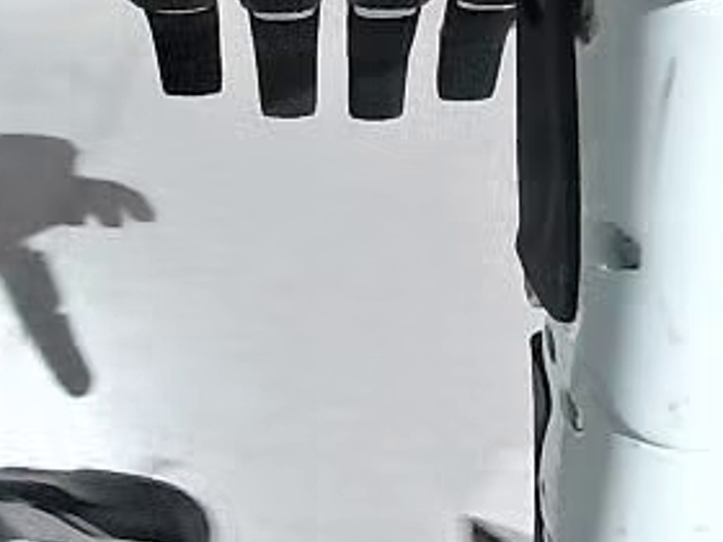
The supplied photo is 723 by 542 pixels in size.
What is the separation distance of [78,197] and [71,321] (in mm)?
78

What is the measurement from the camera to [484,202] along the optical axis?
2.216 feet

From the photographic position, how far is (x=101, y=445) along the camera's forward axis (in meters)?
0.53

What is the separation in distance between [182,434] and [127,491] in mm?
45

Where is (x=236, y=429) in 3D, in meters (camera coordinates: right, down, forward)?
(-0.081, 0.103, 0.564)

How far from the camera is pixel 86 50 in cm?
54.3

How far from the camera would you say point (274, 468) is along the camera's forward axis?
574mm

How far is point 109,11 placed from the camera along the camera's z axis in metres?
0.55

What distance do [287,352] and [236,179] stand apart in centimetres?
12.5

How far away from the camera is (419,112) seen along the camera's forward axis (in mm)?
658

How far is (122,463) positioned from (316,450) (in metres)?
0.13

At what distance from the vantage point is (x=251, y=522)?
563mm

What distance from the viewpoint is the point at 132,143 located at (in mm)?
551

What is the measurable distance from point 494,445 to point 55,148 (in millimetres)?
382

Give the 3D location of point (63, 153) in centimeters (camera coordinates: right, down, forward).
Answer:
(-19.1, -7.5, 53.1)

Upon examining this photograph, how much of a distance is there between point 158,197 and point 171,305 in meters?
0.07

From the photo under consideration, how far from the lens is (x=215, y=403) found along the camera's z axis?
0.56m

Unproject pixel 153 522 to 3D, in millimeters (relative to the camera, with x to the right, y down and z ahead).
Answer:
(-128, 153, 537)
